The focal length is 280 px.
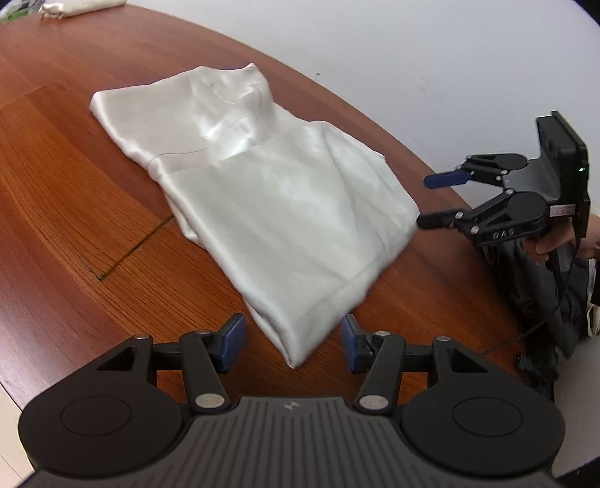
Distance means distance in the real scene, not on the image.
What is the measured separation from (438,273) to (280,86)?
0.413 meters

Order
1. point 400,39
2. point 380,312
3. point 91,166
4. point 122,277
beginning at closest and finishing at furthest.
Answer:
point 122,277
point 91,166
point 380,312
point 400,39

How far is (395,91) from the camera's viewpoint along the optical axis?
52.2cm

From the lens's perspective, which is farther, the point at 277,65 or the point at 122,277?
the point at 277,65

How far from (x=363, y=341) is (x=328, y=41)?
25.30 inches

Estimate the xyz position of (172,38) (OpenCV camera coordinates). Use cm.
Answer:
(-25.7, -43.8, 40.7)

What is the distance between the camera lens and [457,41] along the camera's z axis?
0.383 meters

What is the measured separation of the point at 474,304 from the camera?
0.376 m

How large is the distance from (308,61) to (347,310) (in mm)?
585

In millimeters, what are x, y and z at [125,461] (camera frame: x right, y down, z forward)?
(-33, 40, 35)

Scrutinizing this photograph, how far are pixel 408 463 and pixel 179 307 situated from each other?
0.174 metres

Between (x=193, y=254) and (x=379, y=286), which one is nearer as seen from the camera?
(x=193, y=254)

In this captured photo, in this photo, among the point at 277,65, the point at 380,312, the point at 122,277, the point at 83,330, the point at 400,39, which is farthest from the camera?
the point at 277,65

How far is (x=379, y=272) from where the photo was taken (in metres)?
0.283

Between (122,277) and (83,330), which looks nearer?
(83,330)

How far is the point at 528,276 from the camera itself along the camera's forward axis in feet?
1.219

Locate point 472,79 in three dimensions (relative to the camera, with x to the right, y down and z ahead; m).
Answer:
(0.364, -0.367, 0.423)

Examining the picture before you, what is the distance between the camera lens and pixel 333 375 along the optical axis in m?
0.206

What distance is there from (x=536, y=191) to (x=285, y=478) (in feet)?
1.159

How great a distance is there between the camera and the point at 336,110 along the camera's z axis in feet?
1.660

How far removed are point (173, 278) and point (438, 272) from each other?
13.34 inches

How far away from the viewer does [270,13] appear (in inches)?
19.12

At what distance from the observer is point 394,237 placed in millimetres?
322
